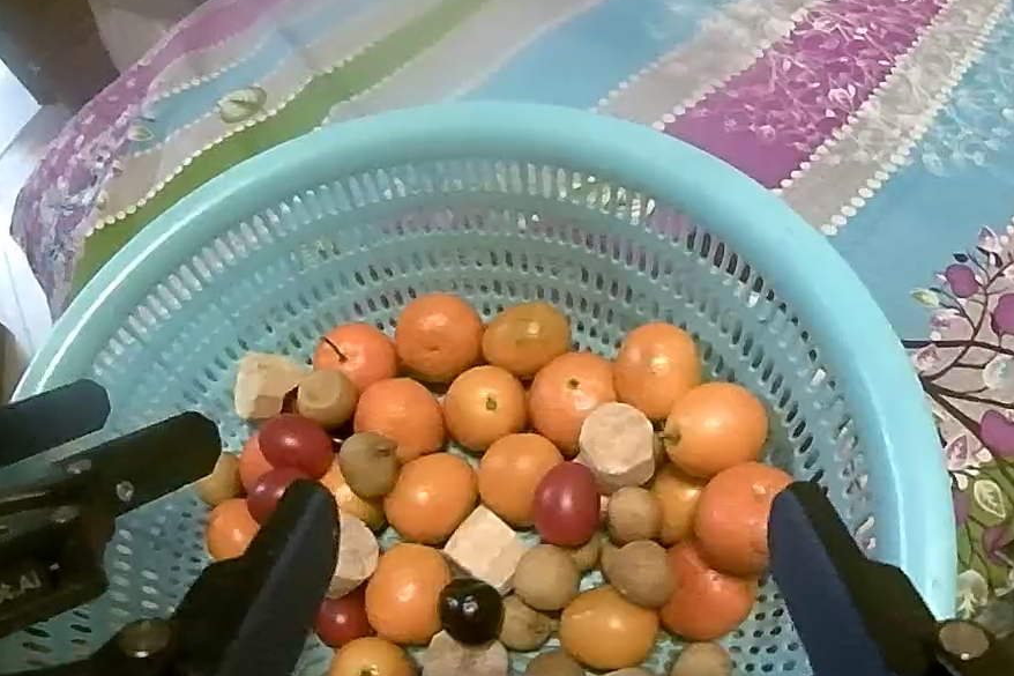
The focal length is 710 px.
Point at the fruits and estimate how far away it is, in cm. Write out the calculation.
Position in the image: (506, 498)
Endpoints: (495, 513), (536, 434)
Size in pixels = sqrt((536 - 495)^2 + (513 - 434)^2) = 89 px
True size: about 3.6 cm
Distance = focal length * true size / size in pixels = 710 * 3.6 / 89 = 28.7 cm
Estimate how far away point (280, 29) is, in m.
0.521
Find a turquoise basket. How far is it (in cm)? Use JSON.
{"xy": [887, 395], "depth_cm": 19.4}
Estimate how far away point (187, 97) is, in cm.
49.0
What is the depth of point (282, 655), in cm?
8.4
